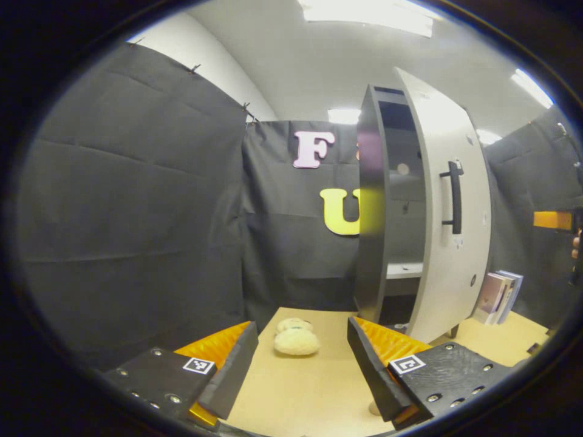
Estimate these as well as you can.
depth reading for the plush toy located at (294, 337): 440 millimetres
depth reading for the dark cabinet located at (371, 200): 510 millimetres
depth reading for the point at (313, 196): 1040 millimetres
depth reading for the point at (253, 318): 942 millimetres
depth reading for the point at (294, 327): 488 millimetres
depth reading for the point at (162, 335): 447 millimetres
